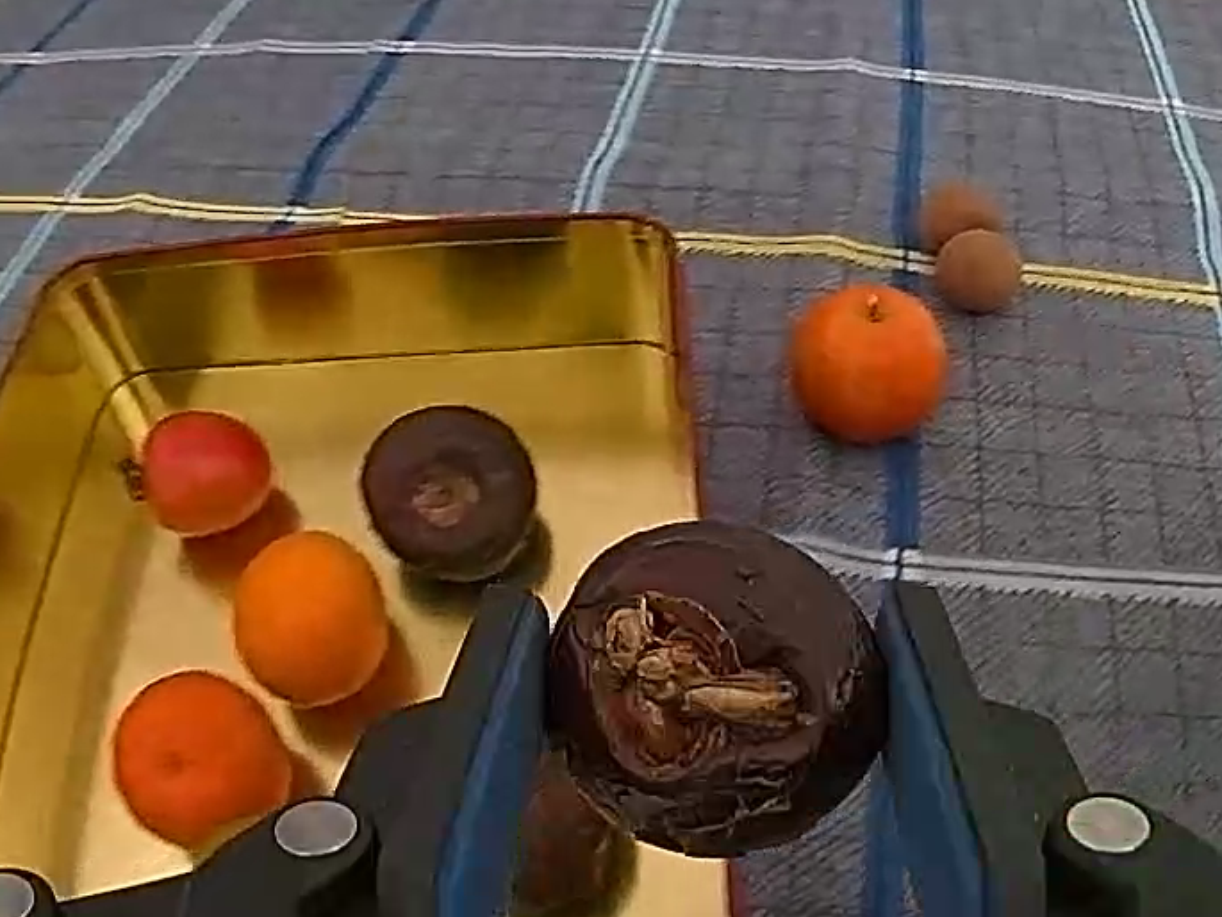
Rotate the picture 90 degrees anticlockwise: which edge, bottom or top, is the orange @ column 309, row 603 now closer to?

bottom

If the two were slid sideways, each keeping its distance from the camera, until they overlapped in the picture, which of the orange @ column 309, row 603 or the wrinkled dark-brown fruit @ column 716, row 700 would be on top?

the wrinkled dark-brown fruit

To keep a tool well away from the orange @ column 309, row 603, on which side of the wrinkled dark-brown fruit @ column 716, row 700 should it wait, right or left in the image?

right

